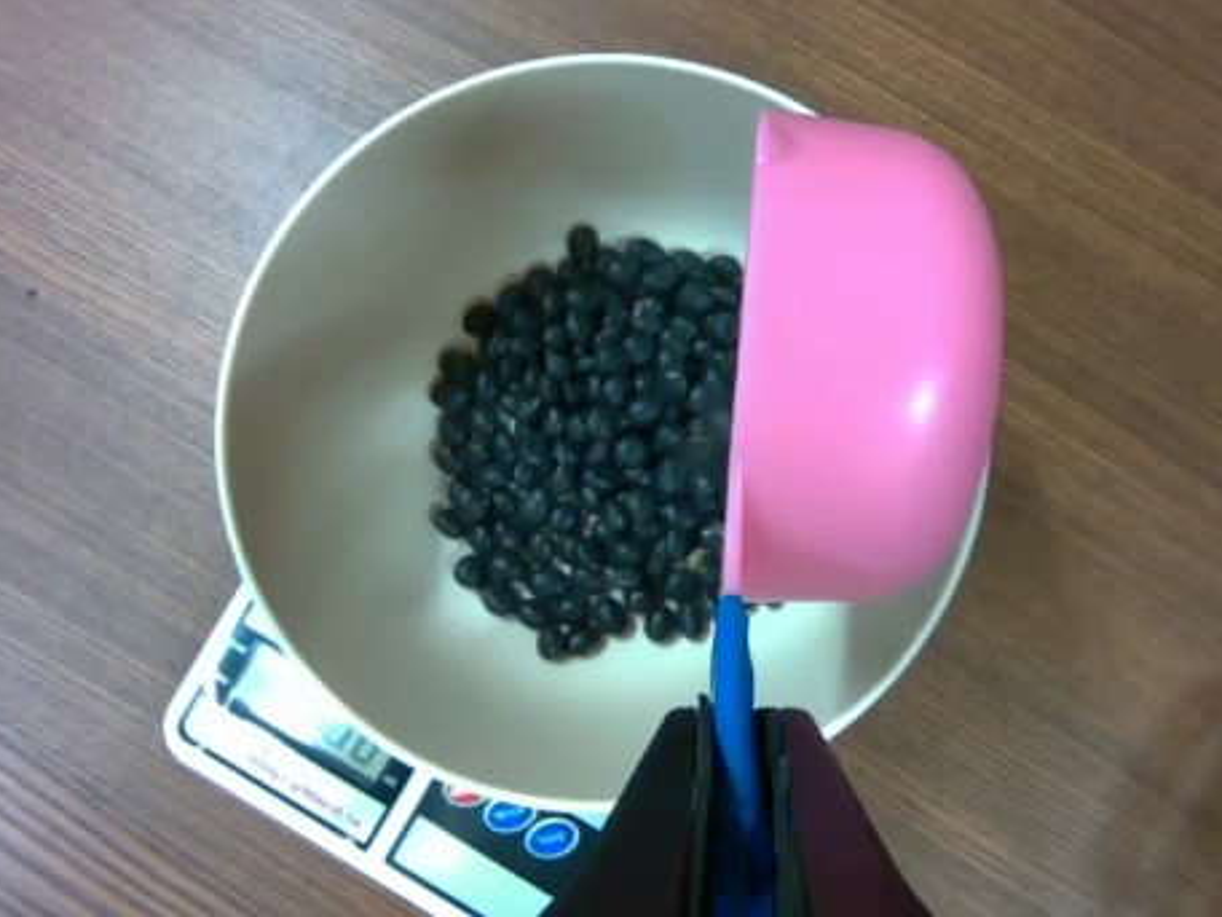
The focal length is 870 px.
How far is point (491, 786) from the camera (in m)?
0.17
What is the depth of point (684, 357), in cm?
24.5
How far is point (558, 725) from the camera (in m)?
0.21
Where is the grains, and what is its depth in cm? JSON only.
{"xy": [577, 475], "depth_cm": 24.3}
